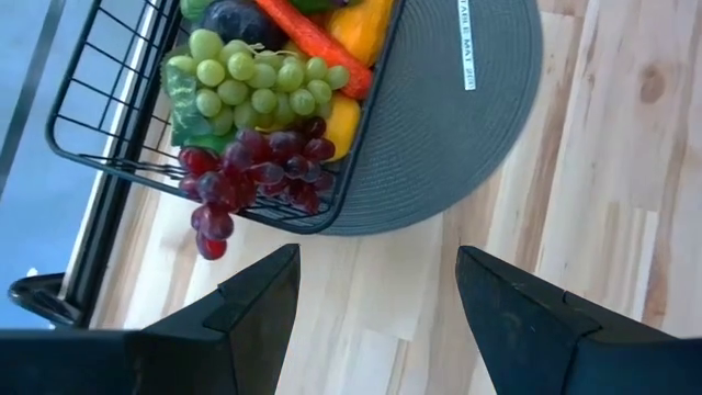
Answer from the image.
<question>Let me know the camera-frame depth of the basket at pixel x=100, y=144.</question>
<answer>Close to 15.3 in.</answer>
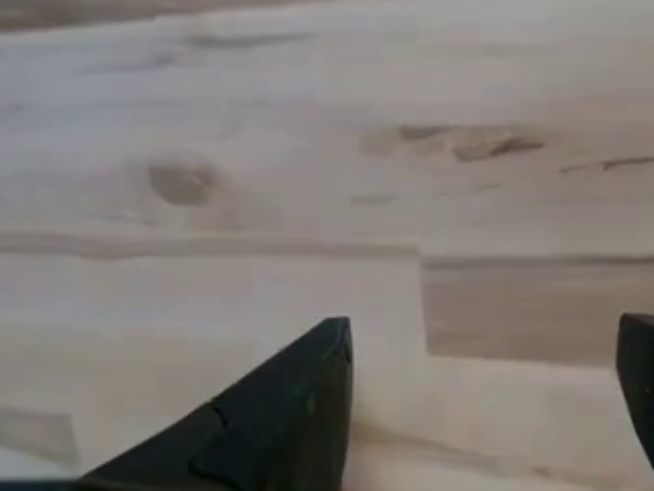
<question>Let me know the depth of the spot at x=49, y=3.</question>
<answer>Close to 11.2 in.</answer>
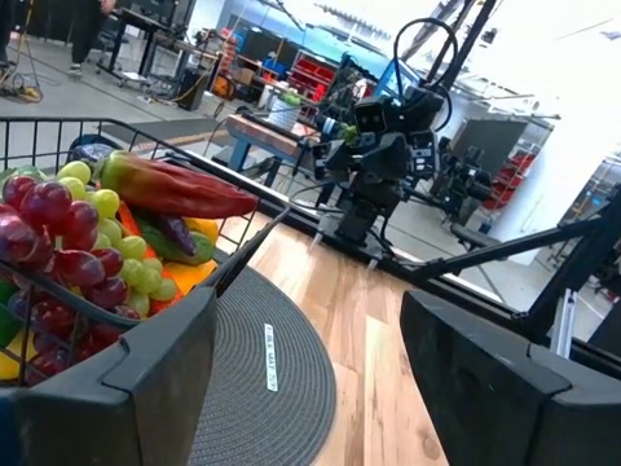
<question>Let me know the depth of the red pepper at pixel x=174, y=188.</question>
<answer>Close to 13.0 in.</answer>
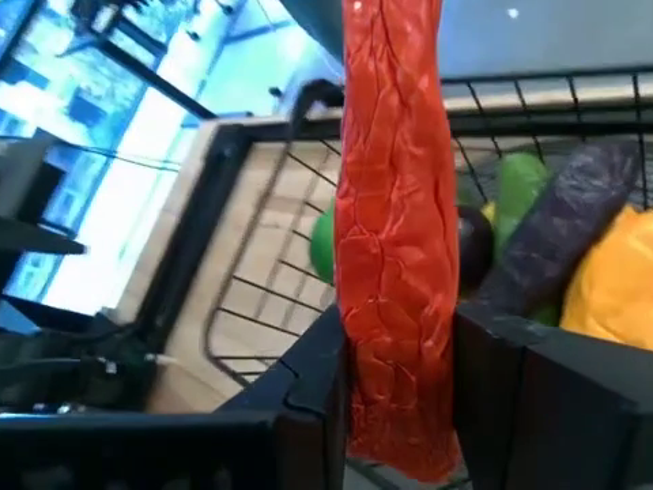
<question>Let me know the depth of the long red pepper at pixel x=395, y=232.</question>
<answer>Close to 3.2 in.</answer>
